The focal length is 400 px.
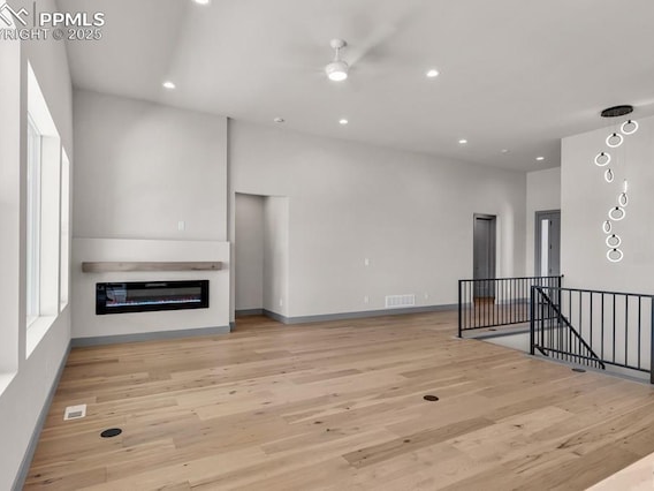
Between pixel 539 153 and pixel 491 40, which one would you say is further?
pixel 539 153

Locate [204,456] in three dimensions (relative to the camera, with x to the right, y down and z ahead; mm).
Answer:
(-783, 1350, 2579)

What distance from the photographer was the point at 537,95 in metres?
5.53

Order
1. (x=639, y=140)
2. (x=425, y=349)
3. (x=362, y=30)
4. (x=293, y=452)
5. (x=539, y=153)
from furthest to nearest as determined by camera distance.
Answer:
(x=539, y=153) → (x=639, y=140) → (x=425, y=349) → (x=362, y=30) → (x=293, y=452)

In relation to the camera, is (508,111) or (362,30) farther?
(508,111)

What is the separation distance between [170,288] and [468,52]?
5.02 m

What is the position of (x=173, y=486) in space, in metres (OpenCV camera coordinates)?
(-0.86, 1.34, 2.25)

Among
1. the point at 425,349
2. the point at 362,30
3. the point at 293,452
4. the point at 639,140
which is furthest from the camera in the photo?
the point at 639,140

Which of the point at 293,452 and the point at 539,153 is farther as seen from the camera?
the point at 539,153

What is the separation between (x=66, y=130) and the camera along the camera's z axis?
14.9ft

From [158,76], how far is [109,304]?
10.2 feet

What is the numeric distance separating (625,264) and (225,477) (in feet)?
23.1

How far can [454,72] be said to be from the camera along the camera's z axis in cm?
485

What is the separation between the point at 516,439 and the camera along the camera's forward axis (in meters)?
2.80

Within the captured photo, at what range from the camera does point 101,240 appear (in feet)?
18.1

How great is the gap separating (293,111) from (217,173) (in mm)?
1579

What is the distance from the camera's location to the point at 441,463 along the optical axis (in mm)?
2488

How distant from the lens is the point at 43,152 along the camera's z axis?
12.7ft

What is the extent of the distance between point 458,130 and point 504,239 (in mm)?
4182

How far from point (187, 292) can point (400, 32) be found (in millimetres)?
4573

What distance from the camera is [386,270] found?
27.7ft

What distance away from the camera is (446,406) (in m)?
3.41

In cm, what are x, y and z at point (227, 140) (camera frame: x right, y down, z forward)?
(-167, -177, 677)
